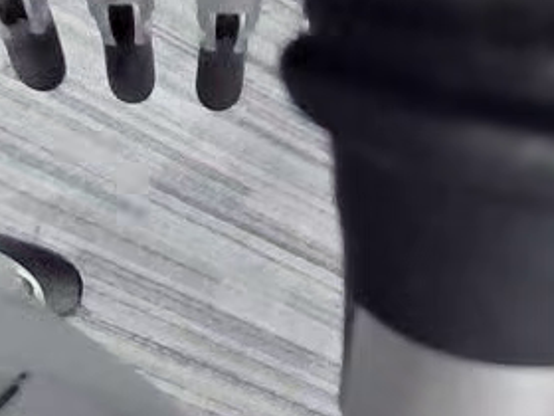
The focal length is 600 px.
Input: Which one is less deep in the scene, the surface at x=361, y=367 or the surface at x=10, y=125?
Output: the surface at x=361, y=367
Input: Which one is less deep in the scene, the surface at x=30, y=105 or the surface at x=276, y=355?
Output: the surface at x=30, y=105
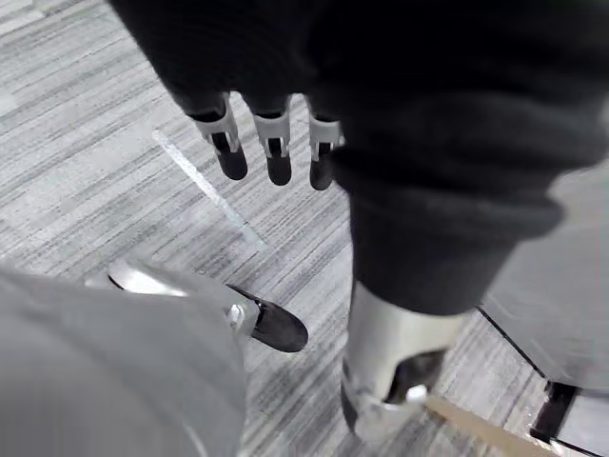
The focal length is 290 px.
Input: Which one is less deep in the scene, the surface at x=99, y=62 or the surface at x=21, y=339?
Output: the surface at x=21, y=339
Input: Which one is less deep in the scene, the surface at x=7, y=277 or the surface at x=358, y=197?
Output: the surface at x=358, y=197
